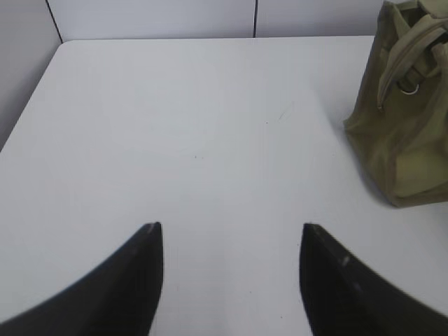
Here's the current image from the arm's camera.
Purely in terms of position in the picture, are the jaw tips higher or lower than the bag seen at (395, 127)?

The jaw tips are lower in the picture.

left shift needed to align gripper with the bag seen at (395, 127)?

no

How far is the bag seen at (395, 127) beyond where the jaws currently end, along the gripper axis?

29.2 cm or so.

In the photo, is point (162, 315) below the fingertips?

Yes.

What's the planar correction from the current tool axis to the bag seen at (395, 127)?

You'd move 19.6 cm right and 3.8 cm down.

